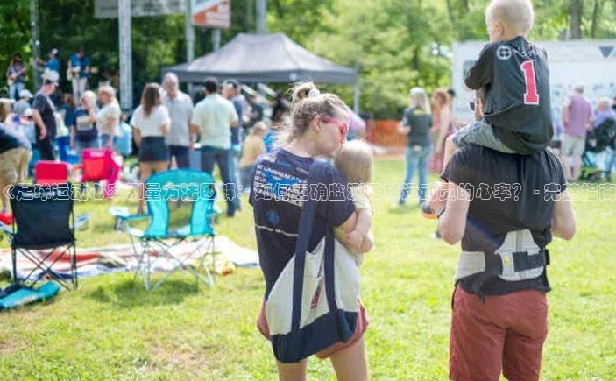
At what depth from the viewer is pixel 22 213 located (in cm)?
611

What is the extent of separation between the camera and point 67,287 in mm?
6271

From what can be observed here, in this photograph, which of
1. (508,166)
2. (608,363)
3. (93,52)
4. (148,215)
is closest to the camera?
(508,166)

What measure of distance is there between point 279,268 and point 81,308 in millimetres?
3483

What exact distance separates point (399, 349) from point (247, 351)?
101 cm

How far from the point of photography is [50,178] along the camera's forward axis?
362 inches

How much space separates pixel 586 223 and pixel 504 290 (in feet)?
25.6

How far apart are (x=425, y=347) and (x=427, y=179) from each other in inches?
244

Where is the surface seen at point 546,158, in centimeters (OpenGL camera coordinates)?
(87, 12, -263)

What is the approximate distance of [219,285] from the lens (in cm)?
648

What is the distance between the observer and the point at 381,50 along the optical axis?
28634 mm

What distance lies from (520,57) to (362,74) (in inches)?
1071

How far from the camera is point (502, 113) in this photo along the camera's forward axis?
2.43 metres

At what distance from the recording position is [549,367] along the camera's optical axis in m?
4.44

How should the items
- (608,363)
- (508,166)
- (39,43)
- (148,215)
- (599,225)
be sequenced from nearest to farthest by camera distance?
(508,166), (608,363), (148,215), (599,225), (39,43)

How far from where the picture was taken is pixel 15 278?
6107mm

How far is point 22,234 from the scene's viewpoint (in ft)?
20.1

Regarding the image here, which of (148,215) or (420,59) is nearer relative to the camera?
(148,215)

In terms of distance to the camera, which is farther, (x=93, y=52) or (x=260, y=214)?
(x=93, y=52)

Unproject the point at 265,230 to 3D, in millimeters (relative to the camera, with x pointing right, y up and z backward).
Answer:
(-162, -155, -2775)

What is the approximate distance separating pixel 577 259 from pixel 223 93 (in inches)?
262

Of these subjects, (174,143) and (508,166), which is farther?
(174,143)

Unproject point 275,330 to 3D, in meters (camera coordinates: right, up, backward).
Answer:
(-0.12, -0.53, -2.74)
